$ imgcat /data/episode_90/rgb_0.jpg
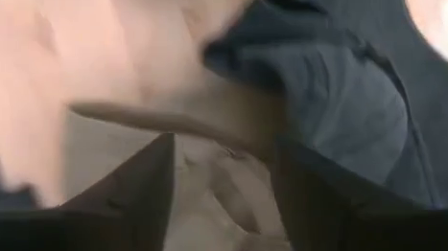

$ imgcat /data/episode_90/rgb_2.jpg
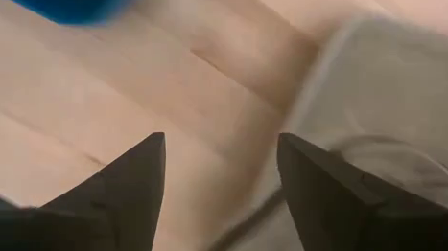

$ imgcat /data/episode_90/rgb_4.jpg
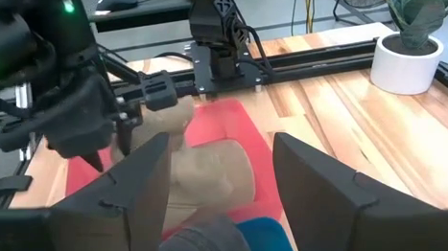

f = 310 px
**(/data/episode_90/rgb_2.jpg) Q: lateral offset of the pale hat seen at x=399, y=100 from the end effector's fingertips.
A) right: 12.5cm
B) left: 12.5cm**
A

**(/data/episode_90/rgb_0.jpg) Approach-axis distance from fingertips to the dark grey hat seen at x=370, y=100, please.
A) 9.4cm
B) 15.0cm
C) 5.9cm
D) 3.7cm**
A

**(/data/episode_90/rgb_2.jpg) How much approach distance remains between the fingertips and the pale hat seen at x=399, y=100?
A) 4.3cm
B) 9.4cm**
B

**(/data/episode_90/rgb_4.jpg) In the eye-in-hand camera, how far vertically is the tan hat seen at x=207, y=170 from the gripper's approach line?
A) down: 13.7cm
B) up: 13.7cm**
A

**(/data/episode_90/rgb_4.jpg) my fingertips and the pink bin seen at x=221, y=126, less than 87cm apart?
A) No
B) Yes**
B

